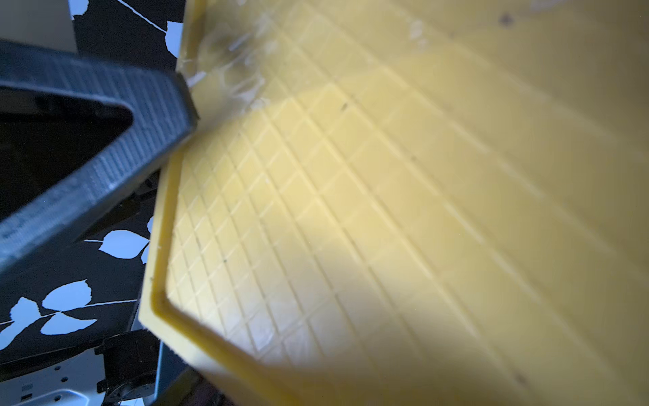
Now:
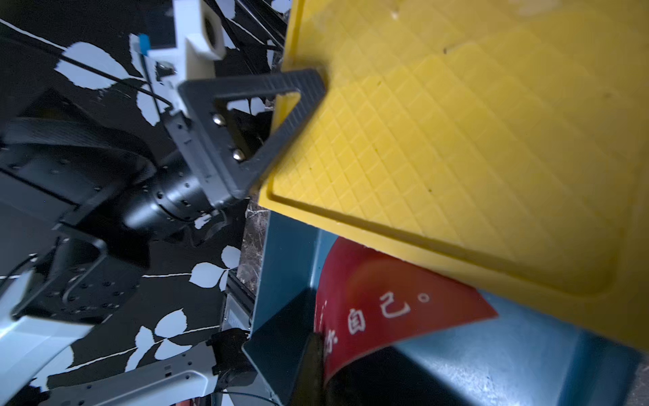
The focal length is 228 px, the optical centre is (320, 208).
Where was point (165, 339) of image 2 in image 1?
[58, 312]
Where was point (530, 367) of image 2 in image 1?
out of view
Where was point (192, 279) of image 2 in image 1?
[103, 248]
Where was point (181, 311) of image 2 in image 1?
[83, 282]
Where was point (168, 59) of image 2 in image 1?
out of view
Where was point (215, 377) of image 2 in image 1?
[101, 394]
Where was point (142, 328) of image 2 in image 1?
[22, 299]
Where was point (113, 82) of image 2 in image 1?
out of view
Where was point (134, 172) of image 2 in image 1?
moved
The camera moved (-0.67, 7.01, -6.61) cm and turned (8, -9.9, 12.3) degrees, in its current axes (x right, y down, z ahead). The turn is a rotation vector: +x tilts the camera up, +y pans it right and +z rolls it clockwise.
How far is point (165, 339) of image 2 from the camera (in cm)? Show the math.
Same point in image 1: (58, 312)
Lens distortion: small, but non-square pixels can throw off triangulation
Depth ~ 62.5 cm
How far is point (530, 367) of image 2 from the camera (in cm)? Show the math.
Same point in image 1: out of view, so can't triangulate
Depth ~ 11.2 cm
